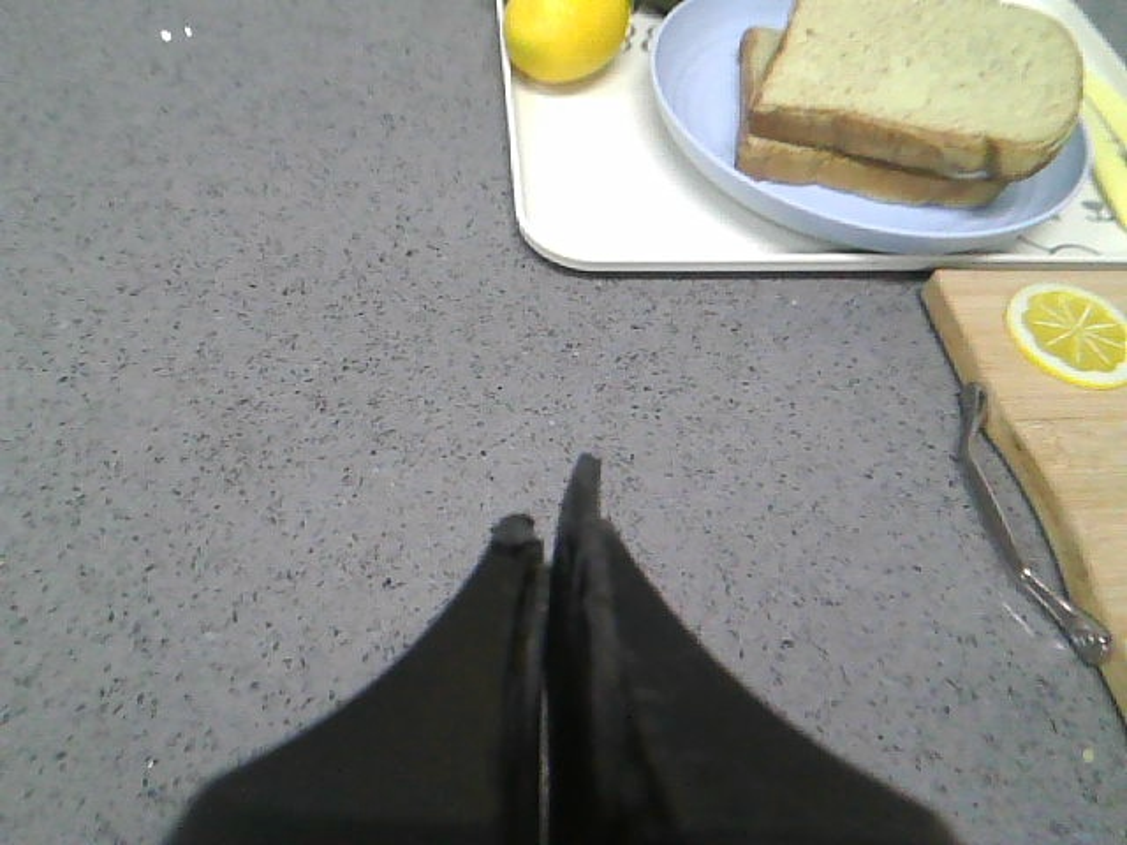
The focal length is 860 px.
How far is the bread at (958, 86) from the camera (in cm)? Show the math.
Actual span ≈ 14.2 cm
Edges: (768, 75), (1079, 94)
Span in pixels = √((1079 − 768)² + (94 − 75)²) = 312 px
Distance = focal length × actual span ÷ span in pixels = 860 × 14.2 ÷ 312 = 39.1 cm
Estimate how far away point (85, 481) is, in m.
0.31
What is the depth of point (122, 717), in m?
0.26
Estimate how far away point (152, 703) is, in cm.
26.2
